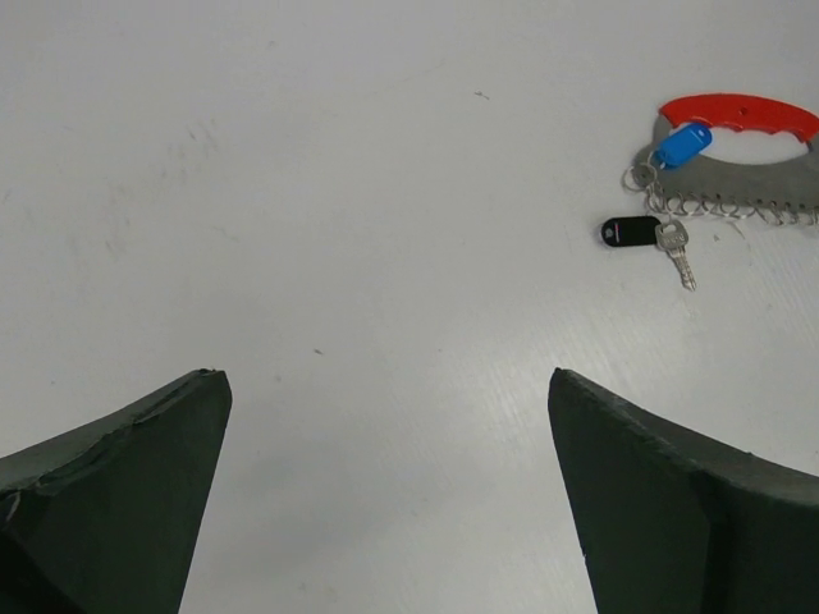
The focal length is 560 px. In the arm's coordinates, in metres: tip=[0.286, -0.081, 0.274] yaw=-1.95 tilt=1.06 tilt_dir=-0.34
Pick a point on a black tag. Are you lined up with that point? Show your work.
Black tag: at (626, 230)
Going straight down, the gripper lands at: (412, 400)
Offset right in the image ≈ 0.153 m
Offset up in the image ≈ 0.119 m
Image right, in the arm's axes = (cos(yaw), sin(yaw)) = (cos(-1.95), sin(-1.95)) = (-0.370, -0.929)
Image up, in the arm's axes = (-sin(yaw), cos(yaw)) = (0.929, -0.370)
Move = offset right × image right + offset up × image up = 0.153 × (-0.370, -0.929) + 0.119 × (0.929, -0.370) = (0.054, -0.186) m
Goal = tip + move = (0.286, -0.081) + (0.054, -0.186) = (0.340, -0.267) m
Length of the move = √(0.054² + (-0.186)²) = 0.194 m
Lined up (within 0.02 m)? 0.194 ≥ 0.02, so no
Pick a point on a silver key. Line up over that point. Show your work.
Silver key: at (672, 237)
Going straight down, the gripper lands at: (412, 400)
Offset right in the image ≈ 0.186 m
Offset up in the image ≈ 0.115 m
Image right, in the arm's axes = (cos(yaw), sin(yaw)) = (cos(-1.95), sin(-1.95)) = (-0.370, -0.929)
Image up, in the arm's axes = (-sin(yaw), cos(yaw)) = (0.929, -0.370)
Move = offset right × image right + offset up × image up = 0.186 × (-0.370, -0.929) + 0.115 × (0.929, -0.370) = (0.038, -0.215) m
Goal = tip + move = (0.286, -0.081) + (0.038, -0.215) = (0.324, -0.296) m
Length of the move = √(0.038² + (-0.215)²) = 0.218 m
Lined up before moving (within 0.02 m)? 0.218 ≥ 0.02, so no
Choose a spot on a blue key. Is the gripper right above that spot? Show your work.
Blue key: at (690, 140)
Going straight down, the gripper lands at: (412, 400)
Offset right in the image ≈ 0.202 m
Offset up in the image ≈ 0.186 m
Image right, in the arm's axes = (cos(yaw), sin(yaw)) = (cos(-1.95), sin(-1.95)) = (-0.370, -0.929)
Image up, in the arm's axes = (-sin(yaw), cos(yaw)) = (0.929, -0.370)
Move = offset right × image right + offset up × image up = 0.202 × (-0.370, -0.929) + 0.186 × (0.929, -0.370) = (0.098, -0.256) m
Goal = tip + move = (0.286, -0.081) + (0.098, -0.256) = (0.384, -0.337) m
Length of the move = √(0.098² + (-0.256)²) = 0.274 m
Lined up (within 0.02 m)? 0.274 ≥ 0.02, so no
